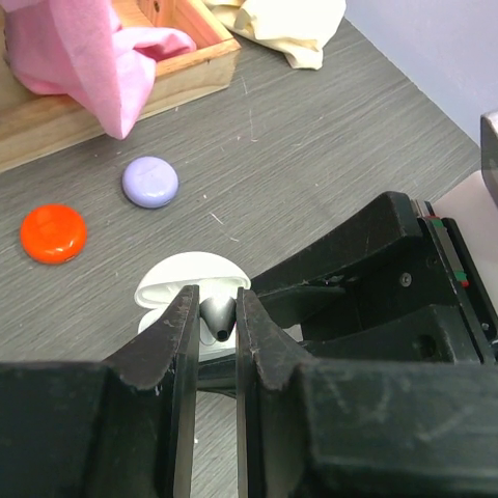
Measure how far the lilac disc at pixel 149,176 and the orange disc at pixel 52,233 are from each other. Best guess: 3.8 inches.
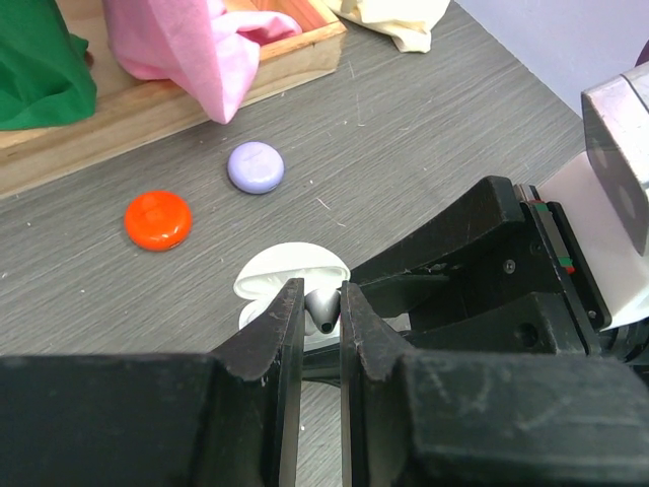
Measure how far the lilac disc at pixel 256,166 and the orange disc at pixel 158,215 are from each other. Best guess: 3.6 inches.
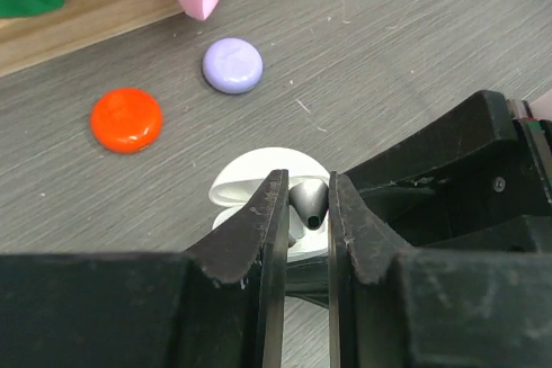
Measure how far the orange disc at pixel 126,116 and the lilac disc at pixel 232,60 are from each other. Best guess: 3.7 inches.
